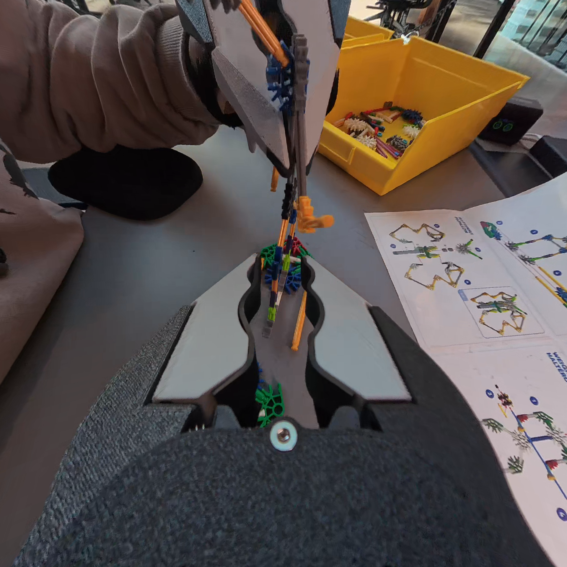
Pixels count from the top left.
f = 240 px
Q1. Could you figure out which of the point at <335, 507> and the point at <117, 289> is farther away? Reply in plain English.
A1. It's the point at <117, 289>.

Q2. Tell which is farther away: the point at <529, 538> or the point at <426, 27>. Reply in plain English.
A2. My answer is the point at <426, 27>.

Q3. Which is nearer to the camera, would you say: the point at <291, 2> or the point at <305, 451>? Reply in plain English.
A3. The closer one is the point at <305, 451>.

